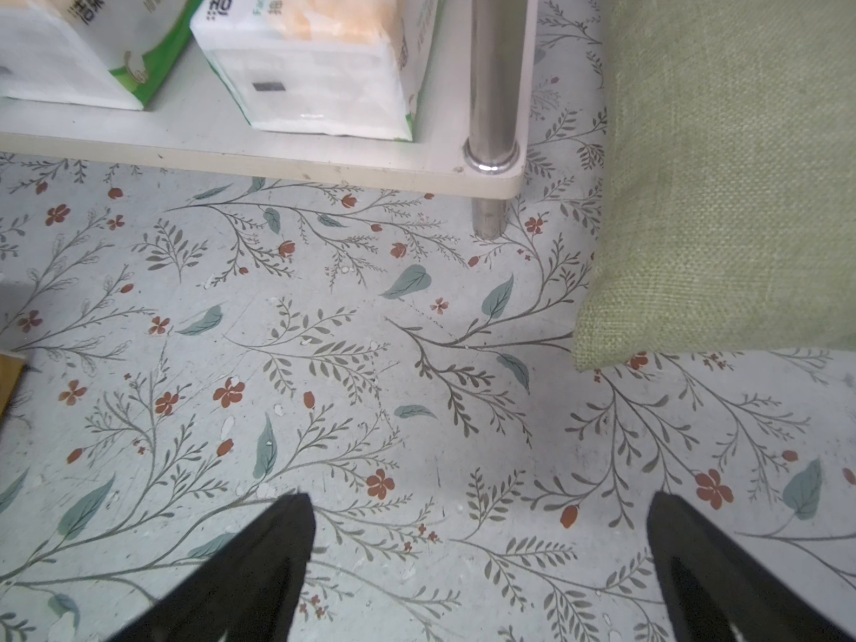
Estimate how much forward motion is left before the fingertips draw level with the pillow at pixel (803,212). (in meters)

roughly 0.076 meters

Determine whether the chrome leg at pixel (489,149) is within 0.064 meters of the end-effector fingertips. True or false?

false

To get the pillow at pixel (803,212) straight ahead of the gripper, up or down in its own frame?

up

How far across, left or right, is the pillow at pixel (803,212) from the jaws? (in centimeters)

right: 12.0 centimeters

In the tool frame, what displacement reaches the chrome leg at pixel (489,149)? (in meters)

right: 0.004 meters, up: 0.074 meters and forward: 0.141 meters

